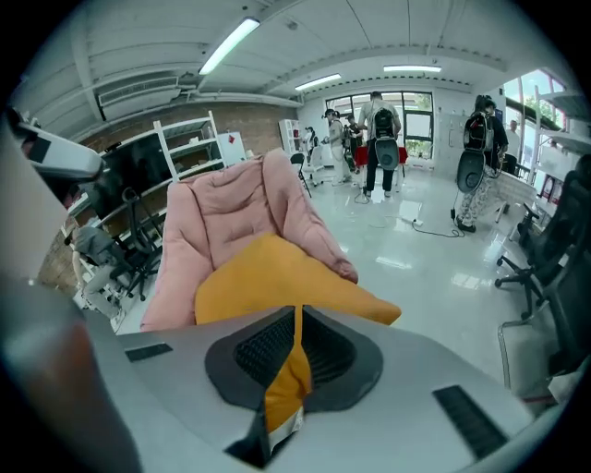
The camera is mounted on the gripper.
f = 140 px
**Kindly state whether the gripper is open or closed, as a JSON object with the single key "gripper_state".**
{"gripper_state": "closed"}

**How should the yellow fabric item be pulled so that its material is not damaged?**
Gently, without jerking

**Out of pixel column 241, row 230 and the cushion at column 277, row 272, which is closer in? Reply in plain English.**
Going with the cushion at column 277, row 272.

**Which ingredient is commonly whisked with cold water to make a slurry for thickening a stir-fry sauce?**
Cornstarch

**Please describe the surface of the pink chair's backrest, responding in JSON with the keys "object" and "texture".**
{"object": "pink chair backrest", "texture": "padded, with seams and creases"}

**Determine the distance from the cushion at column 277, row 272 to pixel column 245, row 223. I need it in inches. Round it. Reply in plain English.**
It's about 17 inches.

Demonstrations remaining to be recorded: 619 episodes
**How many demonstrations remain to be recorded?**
There are 619 episodes remaining to be recorded.

